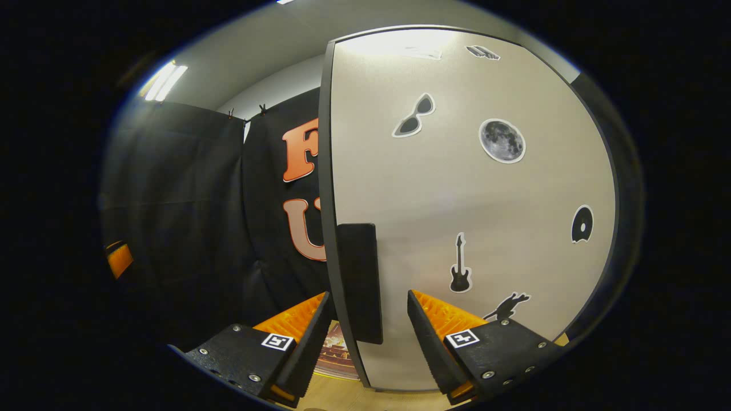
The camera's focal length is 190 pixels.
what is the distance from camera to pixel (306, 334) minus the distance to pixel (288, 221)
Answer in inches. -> -23.0 in
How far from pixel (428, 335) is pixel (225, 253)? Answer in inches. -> 37.7 in
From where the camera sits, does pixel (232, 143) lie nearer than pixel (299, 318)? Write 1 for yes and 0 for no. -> 0
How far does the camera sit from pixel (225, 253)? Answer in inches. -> 26.7 in
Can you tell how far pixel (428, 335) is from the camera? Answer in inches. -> 3.0 in
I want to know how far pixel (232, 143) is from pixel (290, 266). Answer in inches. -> 27.5 in
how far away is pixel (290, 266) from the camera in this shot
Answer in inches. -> 28.3 in
